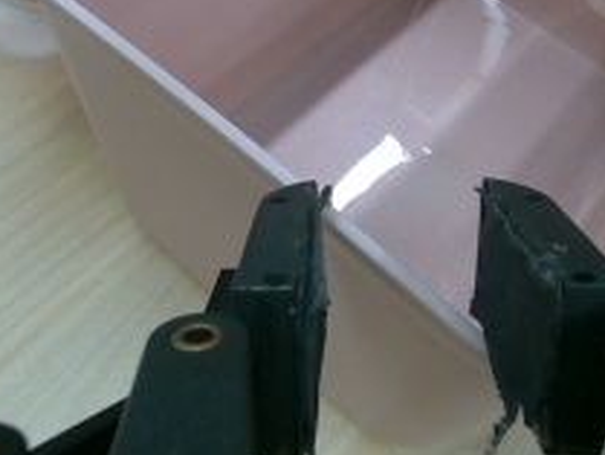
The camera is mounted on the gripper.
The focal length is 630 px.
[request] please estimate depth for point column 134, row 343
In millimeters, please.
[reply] 223 millimeters.
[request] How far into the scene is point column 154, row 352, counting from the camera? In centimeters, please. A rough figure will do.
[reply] 7 centimeters.
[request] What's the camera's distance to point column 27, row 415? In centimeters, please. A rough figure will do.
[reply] 21 centimeters.
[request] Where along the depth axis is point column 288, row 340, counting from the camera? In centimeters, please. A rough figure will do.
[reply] 7 centimeters.
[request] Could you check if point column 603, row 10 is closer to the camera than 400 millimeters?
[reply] Yes.
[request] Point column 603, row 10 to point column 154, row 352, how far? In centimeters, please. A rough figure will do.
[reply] 19 centimeters.
